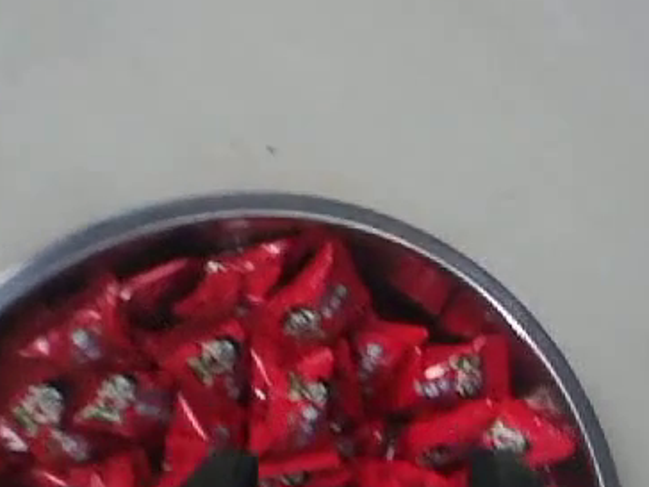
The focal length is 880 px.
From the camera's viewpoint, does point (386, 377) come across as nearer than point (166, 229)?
No

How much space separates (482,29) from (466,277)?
11.7 centimetres

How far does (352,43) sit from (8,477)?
0.617ft

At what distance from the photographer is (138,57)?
0.998 feet

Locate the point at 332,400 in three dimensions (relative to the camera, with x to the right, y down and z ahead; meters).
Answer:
(0.002, 0.048, 0.269)

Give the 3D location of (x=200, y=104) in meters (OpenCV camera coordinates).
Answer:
(-0.042, -0.048, 0.307)

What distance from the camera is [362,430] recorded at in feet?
0.934

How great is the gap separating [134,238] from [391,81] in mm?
124

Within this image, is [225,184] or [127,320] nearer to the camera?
[127,320]

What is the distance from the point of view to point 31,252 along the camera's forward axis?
0.921 ft

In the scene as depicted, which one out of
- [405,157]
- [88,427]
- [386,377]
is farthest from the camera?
[405,157]

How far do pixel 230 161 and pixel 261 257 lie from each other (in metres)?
0.048

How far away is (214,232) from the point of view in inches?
10.52

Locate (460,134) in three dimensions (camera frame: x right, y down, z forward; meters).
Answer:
(0.052, -0.041, 0.333)

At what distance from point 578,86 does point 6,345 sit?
9.30 inches

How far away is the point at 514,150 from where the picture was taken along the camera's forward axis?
33.8 cm

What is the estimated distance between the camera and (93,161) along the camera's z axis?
0.959 feet

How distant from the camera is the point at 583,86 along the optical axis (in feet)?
1.159

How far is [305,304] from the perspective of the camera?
10.42 inches

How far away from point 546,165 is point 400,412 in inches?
4.65

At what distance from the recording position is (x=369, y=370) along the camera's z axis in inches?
11.26

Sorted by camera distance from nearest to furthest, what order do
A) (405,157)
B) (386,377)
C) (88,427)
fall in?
(88,427) → (386,377) → (405,157)

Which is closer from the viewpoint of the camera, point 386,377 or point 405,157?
point 386,377
